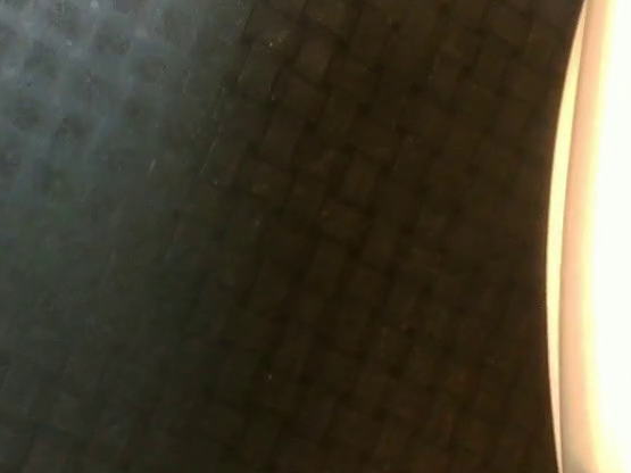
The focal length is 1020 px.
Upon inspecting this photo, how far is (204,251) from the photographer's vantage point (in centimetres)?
21.5

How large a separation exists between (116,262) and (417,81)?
0.275 feet

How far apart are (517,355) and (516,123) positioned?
0.183 ft

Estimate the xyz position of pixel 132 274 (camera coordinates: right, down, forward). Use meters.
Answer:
(-0.037, 0.008, 0.207)

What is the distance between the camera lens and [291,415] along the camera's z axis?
22.3 centimetres

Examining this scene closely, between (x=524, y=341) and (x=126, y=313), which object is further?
(x=524, y=341)

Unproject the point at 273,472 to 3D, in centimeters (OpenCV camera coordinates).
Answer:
(-0.9, 5.1, 22.1)

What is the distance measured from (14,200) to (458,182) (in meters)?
0.105

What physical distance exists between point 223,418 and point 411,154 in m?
0.075

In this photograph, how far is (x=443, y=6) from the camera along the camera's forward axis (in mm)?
246

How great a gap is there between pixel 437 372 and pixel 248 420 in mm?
49

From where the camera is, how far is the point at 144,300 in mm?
208

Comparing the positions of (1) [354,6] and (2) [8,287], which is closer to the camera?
(2) [8,287]

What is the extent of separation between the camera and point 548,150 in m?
0.257

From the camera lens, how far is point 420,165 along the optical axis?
0.792 ft

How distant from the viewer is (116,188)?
0.206m

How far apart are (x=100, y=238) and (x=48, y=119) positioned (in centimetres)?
2.5

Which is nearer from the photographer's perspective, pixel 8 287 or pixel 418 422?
pixel 8 287

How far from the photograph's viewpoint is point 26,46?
0.652 feet

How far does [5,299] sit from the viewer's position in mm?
194

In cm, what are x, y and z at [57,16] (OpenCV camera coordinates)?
(-5.1, -4.3, 20.2)
